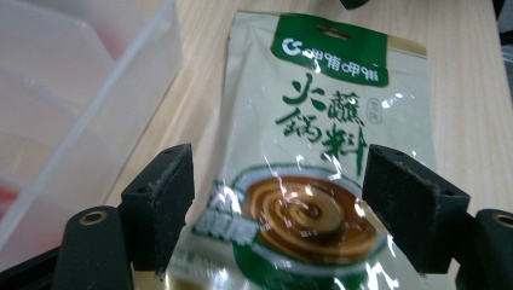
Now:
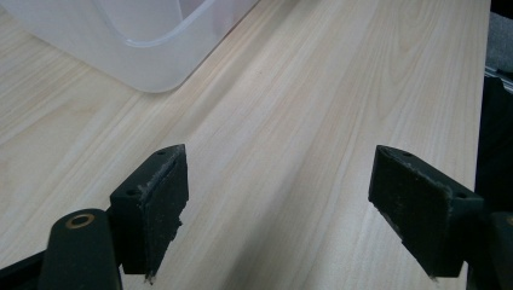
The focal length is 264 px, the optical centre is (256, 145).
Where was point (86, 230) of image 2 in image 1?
on the gripper
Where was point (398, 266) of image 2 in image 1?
out of view
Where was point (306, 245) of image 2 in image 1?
out of view
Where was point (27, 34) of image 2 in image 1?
out of view
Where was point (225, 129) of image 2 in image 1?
out of view
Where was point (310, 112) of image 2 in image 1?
out of view
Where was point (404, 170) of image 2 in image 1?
on the gripper
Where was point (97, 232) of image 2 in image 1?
on the gripper
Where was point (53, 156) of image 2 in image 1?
out of view
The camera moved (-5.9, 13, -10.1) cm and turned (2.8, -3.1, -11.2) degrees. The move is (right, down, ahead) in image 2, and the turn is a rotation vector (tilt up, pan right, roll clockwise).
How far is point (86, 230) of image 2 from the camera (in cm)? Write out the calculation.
Match in image 1: it moves with the camera, so can't triangulate
Estimated depth ~ 6.1 cm
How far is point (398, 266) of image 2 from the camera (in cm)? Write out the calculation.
Match in image 1: out of view, so can't triangulate
Estimated depth ~ 14.0 cm
